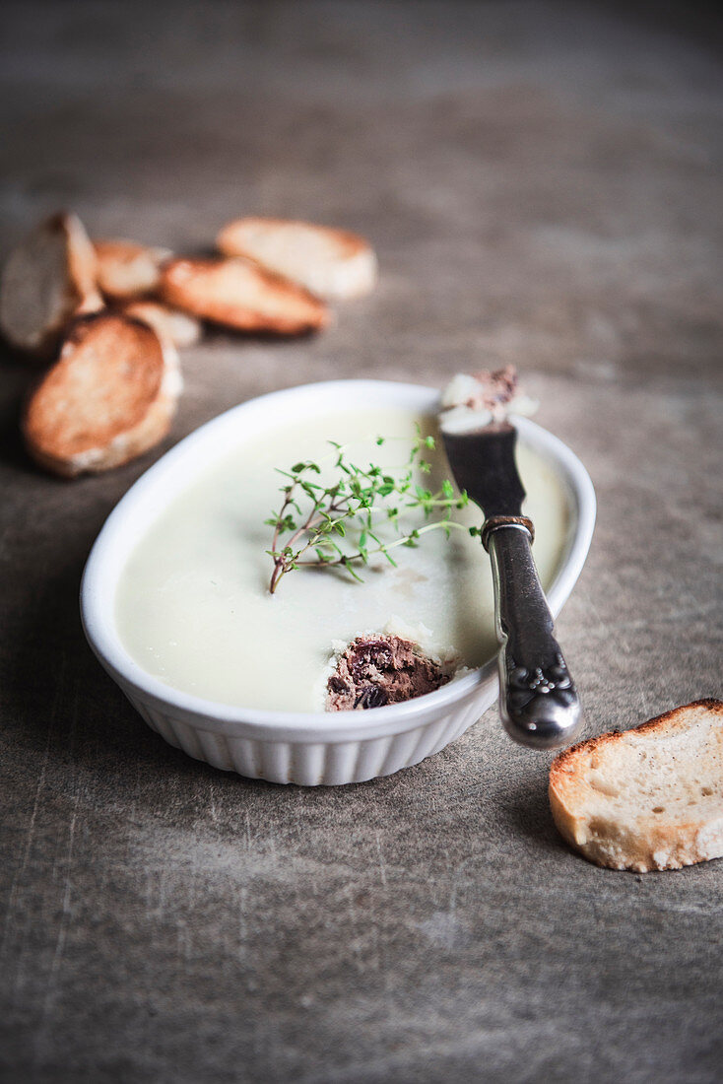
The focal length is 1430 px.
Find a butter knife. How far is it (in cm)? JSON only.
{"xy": [517, 594], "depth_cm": 40.6}
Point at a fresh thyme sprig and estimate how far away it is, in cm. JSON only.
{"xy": [354, 511], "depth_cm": 43.6}
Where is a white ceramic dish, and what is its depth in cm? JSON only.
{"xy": [301, 732], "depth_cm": 38.6}
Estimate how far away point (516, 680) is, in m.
0.382
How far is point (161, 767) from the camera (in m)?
0.429
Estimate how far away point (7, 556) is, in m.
0.511
